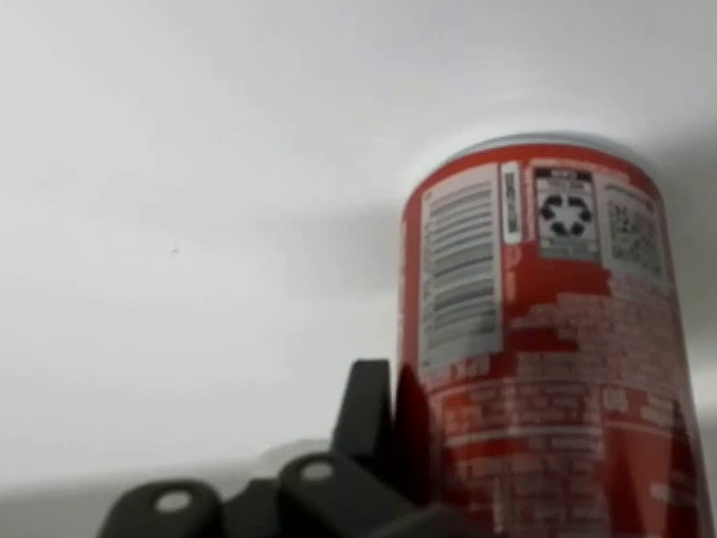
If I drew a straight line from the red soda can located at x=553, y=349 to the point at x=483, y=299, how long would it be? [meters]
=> The point at x=483, y=299 lies at a distance from the red soda can located at x=553, y=349 of about 0.016 m.
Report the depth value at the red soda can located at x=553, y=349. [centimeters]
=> Relative to the camera, the red soda can located at x=553, y=349 sits at a depth of 13.5 cm.
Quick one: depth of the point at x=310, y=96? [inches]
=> The distance from the camera to the point at x=310, y=96 is 6.0 in.
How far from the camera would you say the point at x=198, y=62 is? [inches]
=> The camera sees the point at x=198, y=62 at a depth of 5.8 in.
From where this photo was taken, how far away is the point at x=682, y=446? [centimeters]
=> The distance between the lens and the point at x=682, y=446 is 13.4 cm.
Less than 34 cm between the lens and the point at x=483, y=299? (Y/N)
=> Y
